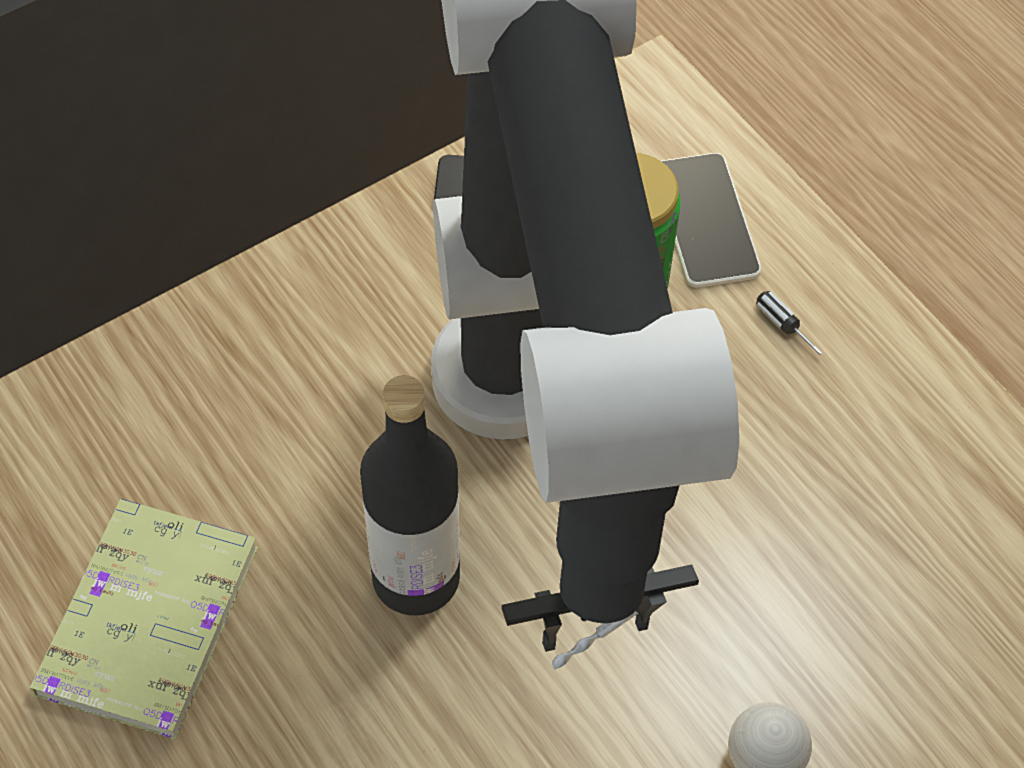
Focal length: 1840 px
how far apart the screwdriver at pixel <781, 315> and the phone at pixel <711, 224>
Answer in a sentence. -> Between the screwdriver at pixel <781, 315> and the phone at pixel <711, 224>, the distance is 0.13m.
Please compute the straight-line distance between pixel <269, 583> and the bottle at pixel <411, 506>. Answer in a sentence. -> The Euclidean distance from pixel <269, 583> to the bottle at pixel <411, 506> measures 0.23m.
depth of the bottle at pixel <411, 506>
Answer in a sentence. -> The distance between the lens and the bottle at pixel <411, 506> is 1.40m.
